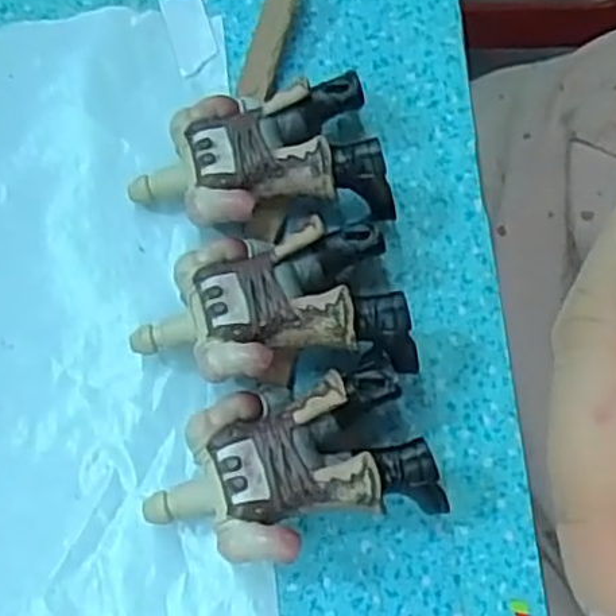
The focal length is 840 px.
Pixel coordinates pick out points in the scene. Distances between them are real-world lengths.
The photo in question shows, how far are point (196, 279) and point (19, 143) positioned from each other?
63 millimetres

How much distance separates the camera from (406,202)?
0.212 metres

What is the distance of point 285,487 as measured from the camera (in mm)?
172

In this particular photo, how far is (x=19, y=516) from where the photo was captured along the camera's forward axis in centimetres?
18.4

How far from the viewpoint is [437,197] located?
0.213 meters

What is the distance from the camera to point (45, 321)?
19.7 cm

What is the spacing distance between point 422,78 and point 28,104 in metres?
0.102

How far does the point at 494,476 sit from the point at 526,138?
22.6 centimetres

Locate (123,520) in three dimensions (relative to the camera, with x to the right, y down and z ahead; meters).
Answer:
(-0.041, 0.047, 0.185)

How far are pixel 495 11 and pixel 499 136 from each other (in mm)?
581

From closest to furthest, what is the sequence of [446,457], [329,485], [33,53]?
[329,485] → [446,457] → [33,53]

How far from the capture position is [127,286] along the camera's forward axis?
199 mm

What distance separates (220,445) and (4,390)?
5.5cm

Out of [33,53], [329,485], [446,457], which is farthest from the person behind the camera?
[33,53]

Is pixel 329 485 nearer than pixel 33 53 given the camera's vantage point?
Yes

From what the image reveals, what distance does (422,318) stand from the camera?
203mm

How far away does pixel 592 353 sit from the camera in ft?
0.370

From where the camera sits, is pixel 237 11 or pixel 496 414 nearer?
pixel 496 414

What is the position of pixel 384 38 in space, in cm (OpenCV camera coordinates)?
(2.1, -7.2, 22.5)

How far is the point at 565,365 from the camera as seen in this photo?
117 millimetres

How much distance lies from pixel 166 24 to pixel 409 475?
0.133 metres

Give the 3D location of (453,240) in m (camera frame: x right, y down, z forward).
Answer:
(0.036, -0.017, 0.210)
